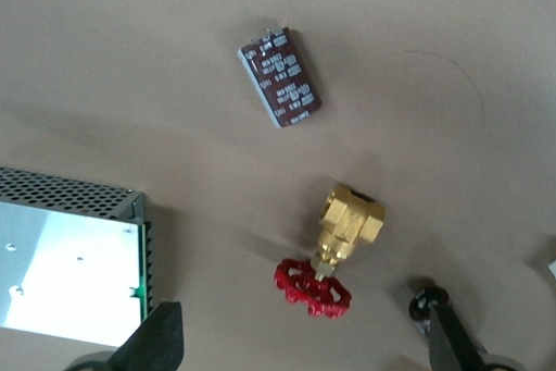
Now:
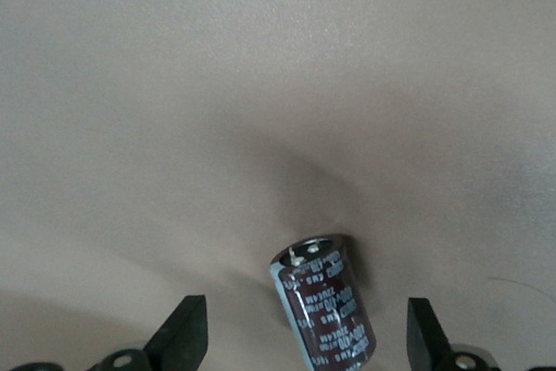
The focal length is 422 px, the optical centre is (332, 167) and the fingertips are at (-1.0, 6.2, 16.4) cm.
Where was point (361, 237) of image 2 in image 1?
[305, 31]
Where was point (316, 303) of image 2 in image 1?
[269, 65]
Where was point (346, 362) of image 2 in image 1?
[298, 110]
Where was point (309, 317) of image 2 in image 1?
[266, 78]
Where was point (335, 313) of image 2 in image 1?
[284, 73]
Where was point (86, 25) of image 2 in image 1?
out of view
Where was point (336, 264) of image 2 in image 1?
[280, 37]
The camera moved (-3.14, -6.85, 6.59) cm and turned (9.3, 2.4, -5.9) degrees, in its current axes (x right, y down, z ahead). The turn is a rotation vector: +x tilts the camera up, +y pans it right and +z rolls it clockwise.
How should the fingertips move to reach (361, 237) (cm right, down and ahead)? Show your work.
Same point in image 1: (305, 31)
Lens distortion: small
Corrected for the turn = (305, 31) rotated by (-9.3, -2.4, 5.9) degrees = (299, 100)
Shift in y = 100 - 237 = -137 px
Pixels from centre = 100 - 167 = -67 px
Depth = (focal length · move down - pixels from centre · move ahead) / shift = (422 · (-6.85) - (-67) · 6.59) / (-137) = (-2890.7 - (-441.53)) / (-137) = -2449.17 / (-137) = 17.9 cm
Right of the camera = (x - centre x) · depth / focal length = (361 - 332) · 17.9 / 422 = 1.2 cm
Down from the camera = (y - centre y) · depth / focal length = (237 - 167) · 17.9 / 422 = 3.0 cm
Offset = (right, down, depth) - fingertips = (1.2, 3.0, 17.9) - (-1.0, 6.2, 16.4) = (2.2, -3.2, 1.5) cm
Is that point where the fingertips would close? no
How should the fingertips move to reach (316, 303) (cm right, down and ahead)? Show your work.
Same point in image 1: (269, 65)
Lens distortion: small
Corrected for the turn = (269, 65) rotated by (-9.3, -2.4, 5.9) degrees = (260, 128)
Shift in y = 128 - 303 = -175 px
Pixels from centre = 128 - 167 = -39 px
Depth = (focal length · move down - pixels from centre · move ahead) / shift = (422 · (-6.85) - (-39) · 6.59) / (-175) = (-2890.7 - (-257.01)) / (-175) = -2633.69 / (-175) = 15.0 cm
Right of the camera = (x - centre x) · depth / focal length = (316 - 332) · 15.0 / 422 = -0.6 cm
Down from the camera = (y - centre y) · depth / focal length = (303 - 167) · 15.0 / 422 = 4.8 cm
Offset = (right, down, depth) - fingertips = (-0.6, 4.8, 15.0) - (-1.0, 6.2, 16.4) = (0.4, -1.4, -1.4) cm
Is that point where the fingertips would close? maybe
